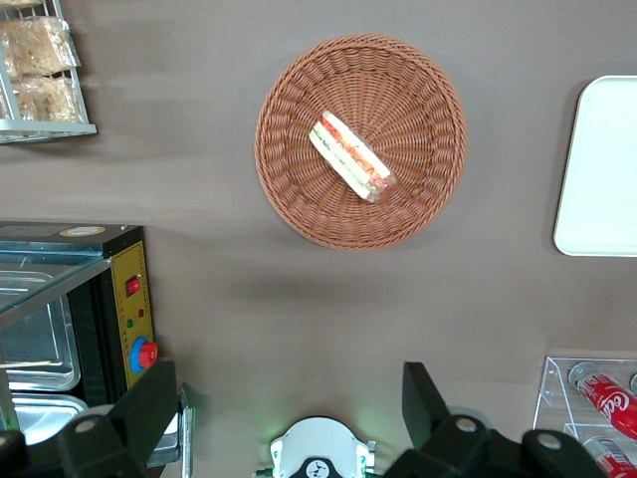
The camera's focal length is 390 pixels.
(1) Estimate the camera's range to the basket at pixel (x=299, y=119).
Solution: The depth is 0.572 m.
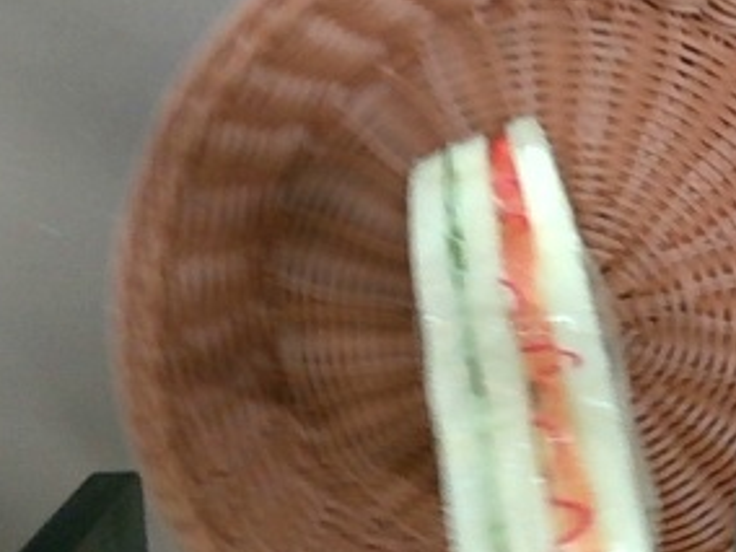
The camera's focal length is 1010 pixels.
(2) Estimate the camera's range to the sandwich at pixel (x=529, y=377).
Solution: The depth is 0.277 m.
